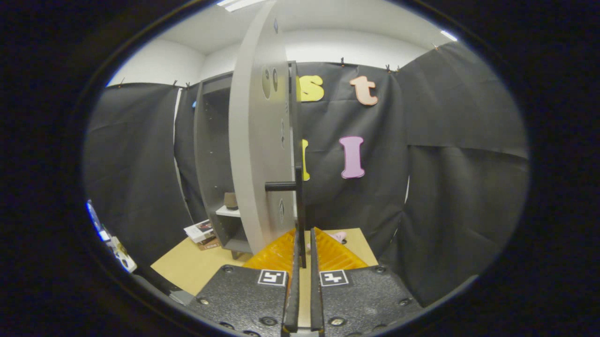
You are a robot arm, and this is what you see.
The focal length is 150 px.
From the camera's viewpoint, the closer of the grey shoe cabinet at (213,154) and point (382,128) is the grey shoe cabinet at (213,154).
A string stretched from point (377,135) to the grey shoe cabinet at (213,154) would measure 988 mm.
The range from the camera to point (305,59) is 877 mm.
